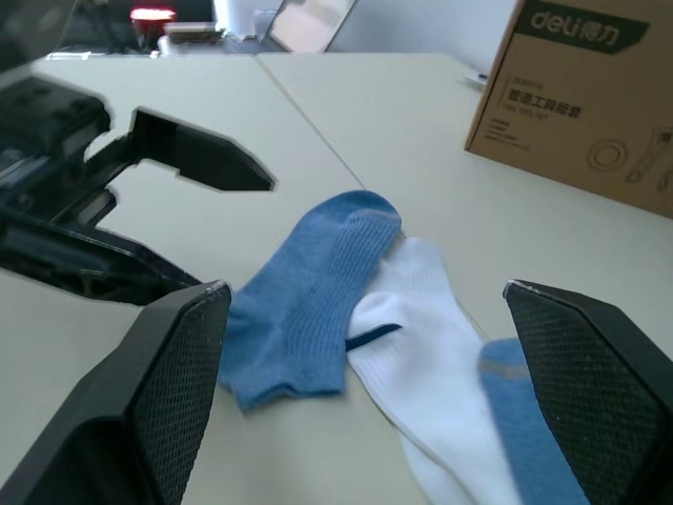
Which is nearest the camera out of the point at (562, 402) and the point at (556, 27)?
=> the point at (562, 402)
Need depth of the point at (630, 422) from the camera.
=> 2.4 in
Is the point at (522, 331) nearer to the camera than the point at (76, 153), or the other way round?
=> the point at (522, 331)
